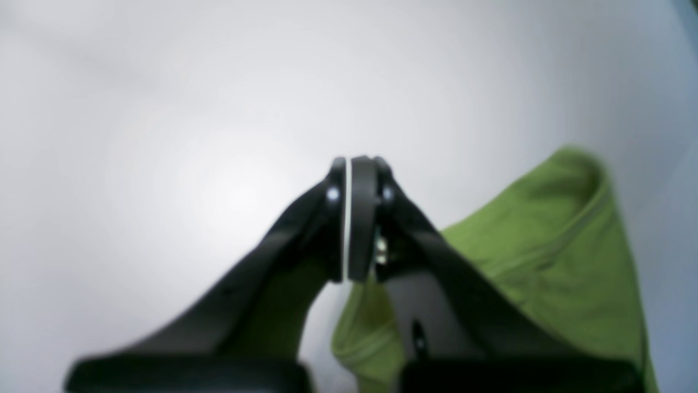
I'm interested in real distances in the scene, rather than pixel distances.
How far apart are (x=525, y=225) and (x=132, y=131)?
232 millimetres

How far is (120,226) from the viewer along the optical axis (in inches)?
5.96

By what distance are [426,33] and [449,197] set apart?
11.6cm

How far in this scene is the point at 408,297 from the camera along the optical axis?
8.2 centimetres

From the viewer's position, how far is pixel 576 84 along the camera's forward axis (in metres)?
0.213

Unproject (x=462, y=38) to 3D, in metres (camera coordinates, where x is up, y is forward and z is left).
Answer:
(0.113, 0.207, -0.076)

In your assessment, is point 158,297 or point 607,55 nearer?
point 158,297

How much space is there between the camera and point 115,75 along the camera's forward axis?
16.3cm

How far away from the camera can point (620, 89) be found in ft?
0.717

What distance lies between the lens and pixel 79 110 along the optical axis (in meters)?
0.157

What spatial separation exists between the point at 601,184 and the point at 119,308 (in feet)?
0.957

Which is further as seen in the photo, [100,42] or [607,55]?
[607,55]

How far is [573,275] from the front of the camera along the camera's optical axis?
17.5cm

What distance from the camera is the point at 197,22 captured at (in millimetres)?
179

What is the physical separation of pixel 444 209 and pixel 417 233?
0.106 m

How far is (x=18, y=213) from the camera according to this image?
0.145m

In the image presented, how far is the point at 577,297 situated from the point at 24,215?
30.1 cm

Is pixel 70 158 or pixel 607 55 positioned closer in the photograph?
pixel 70 158

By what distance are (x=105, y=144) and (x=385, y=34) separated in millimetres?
178

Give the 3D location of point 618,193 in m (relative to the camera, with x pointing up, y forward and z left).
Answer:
(0.004, 0.196, -0.176)

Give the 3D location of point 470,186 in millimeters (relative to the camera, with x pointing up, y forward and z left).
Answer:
(8, 184, -72)
